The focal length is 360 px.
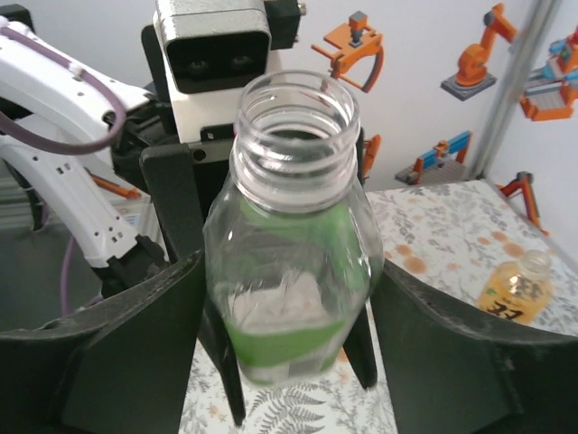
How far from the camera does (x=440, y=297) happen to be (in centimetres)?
9.8

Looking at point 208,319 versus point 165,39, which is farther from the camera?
point 208,319

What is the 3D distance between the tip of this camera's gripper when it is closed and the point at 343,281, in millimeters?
42

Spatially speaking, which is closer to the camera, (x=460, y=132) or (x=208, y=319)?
(x=208, y=319)

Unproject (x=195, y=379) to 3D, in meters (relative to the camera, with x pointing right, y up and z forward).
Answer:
(-0.134, -0.231, 0.498)

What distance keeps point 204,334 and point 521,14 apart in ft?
2.723

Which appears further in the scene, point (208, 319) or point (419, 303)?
point (208, 319)

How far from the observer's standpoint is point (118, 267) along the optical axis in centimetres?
46.5

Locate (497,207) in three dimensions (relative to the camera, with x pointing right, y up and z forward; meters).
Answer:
(0.453, 0.018, 0.774)

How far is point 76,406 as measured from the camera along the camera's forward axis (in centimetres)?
6.1

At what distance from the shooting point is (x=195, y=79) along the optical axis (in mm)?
153

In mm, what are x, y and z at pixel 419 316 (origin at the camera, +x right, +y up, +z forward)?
(33, -26, 92)

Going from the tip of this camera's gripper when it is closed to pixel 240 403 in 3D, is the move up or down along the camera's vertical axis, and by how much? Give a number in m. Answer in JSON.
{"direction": "down", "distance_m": 0.060}

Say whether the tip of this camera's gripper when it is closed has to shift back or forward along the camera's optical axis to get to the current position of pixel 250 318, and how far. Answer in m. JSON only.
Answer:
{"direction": "back", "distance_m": 0.034}

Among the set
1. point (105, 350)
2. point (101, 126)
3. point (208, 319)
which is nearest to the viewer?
point (105, 350)

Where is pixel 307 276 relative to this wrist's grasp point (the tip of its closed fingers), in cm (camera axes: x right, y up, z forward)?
(0.7, 0.0, -3.9)

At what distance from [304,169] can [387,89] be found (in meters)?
0.719

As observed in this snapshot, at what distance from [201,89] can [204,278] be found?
0.085m

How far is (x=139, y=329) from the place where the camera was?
82 millimetres

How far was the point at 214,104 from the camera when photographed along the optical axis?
0.170 meters

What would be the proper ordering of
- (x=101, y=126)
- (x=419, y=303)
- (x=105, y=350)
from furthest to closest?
(x=101, y=126)
(x=419, y=303)
(x=105, y=350)

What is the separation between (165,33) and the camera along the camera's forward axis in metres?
0.131

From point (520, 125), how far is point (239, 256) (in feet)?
2.843

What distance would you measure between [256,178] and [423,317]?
5.6 centimetres

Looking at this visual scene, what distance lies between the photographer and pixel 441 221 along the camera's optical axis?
743 mm

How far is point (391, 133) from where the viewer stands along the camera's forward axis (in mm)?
809

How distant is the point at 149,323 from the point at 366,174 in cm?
82.9
